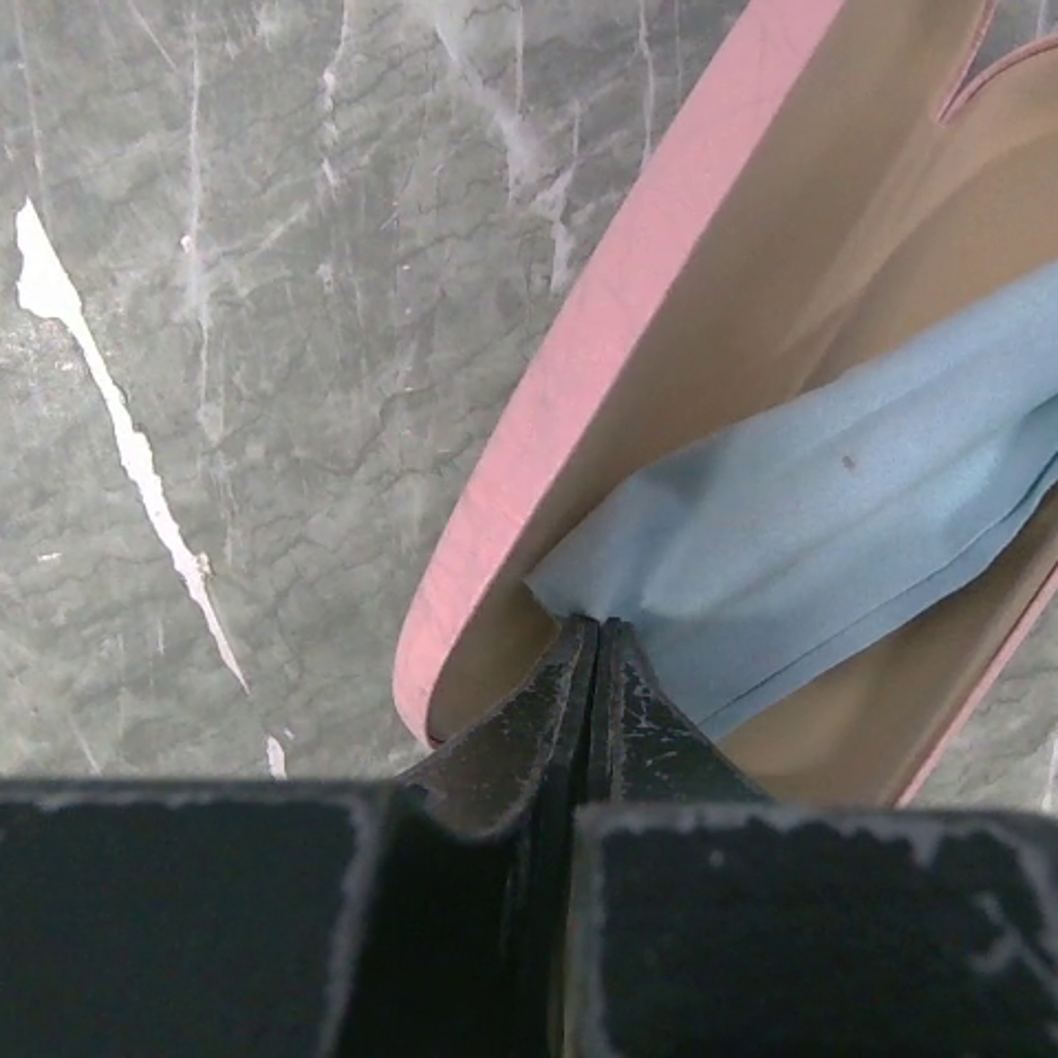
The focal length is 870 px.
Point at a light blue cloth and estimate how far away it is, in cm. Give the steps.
Location: (785, 541)
Opposite edges: (898, 351), (1011, 538)
Span in pixels = sqrt((1011 - 898)**2 + (538 - 351)**2) = 218 px
Real span ~ 3.8 cm
Depth = focal length * real span / span in pixels = 870 * 3.8 / 218 = 15.2 cm
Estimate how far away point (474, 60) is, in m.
0.161
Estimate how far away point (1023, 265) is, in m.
0.159
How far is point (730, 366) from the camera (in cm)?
16.1
